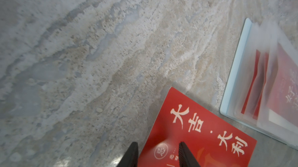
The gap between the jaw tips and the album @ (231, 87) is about 13 cm.
